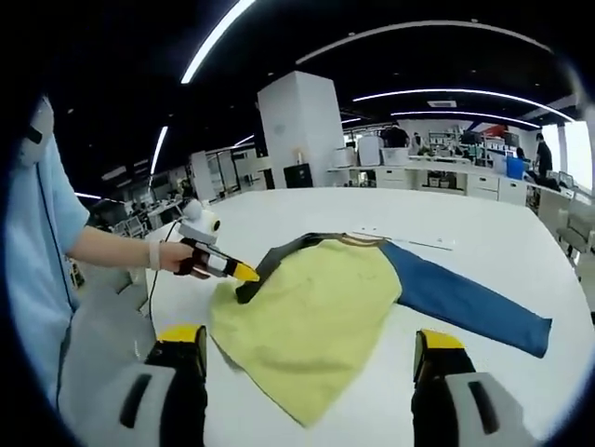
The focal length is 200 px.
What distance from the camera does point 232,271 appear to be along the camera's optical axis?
1.066 ft

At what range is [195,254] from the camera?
1.034 ft

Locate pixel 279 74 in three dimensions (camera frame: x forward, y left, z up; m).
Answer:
(2.434, 0.466, 2.791)

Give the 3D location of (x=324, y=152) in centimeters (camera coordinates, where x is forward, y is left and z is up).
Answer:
(301.5, -30.0, 142.7)

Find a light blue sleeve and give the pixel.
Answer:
(67, 212)

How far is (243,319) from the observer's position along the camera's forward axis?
0.979ft

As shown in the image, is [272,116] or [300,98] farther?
[272,116]

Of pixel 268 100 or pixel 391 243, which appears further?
pixel 268 100

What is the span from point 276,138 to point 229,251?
10.293 ft

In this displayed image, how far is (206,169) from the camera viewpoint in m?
5.555

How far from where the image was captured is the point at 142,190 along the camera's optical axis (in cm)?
445.9

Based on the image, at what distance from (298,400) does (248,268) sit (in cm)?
23.2

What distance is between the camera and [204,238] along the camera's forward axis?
13.03 inches

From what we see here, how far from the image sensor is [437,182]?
3698 millimetres

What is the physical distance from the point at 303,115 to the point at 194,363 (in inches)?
128.29

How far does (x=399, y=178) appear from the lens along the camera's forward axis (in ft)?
6.812

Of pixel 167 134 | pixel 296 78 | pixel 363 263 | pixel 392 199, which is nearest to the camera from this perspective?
pixel 363 263

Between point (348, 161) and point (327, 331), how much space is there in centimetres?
271.9

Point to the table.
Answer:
(500, 350)
